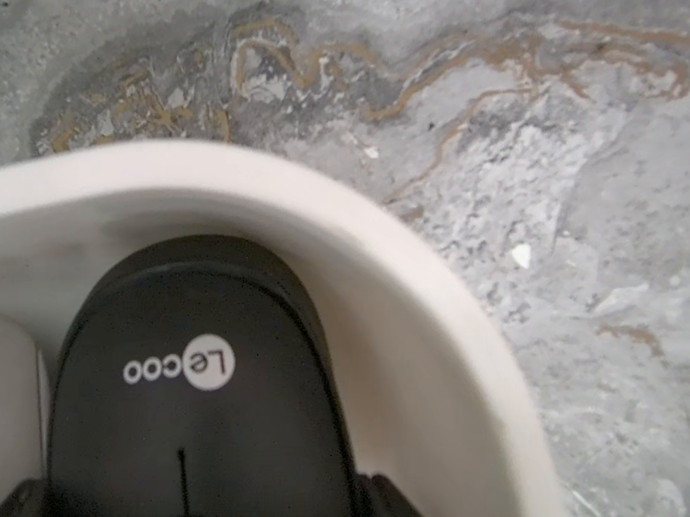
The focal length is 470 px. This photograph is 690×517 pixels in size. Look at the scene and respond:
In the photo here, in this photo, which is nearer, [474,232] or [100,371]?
[100,371]

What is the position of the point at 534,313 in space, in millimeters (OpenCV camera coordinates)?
(45, 12, 142)

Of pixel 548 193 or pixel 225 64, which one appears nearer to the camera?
pixel 225 64

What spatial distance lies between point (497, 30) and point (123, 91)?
0.10 m

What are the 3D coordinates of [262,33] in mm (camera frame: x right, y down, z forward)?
(-21, -53, 116)

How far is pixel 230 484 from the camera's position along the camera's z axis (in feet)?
0.26

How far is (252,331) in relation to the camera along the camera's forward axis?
0.09 metres

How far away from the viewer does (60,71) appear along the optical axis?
0.339ft

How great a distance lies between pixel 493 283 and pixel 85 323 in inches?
3.97

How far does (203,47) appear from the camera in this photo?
0.11 metres

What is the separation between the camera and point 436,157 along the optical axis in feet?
0.43

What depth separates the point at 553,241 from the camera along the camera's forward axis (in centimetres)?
14.1

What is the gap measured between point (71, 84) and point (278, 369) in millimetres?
84

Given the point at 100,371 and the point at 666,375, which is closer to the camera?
the point at 100,371

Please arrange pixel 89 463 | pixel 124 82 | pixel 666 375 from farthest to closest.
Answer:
pixel 666 375 > pixel 124 82 > pixel 89 463

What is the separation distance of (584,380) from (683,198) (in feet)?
0.16

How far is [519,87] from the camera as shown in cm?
13.5

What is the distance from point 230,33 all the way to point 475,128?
0.07 metres

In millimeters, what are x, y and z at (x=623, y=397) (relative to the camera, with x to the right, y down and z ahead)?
(66, 32, 150)

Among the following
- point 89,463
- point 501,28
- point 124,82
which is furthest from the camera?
point 501,28

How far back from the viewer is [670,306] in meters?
0.15

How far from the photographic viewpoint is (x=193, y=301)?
0.279 ft

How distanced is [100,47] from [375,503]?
0.363ft
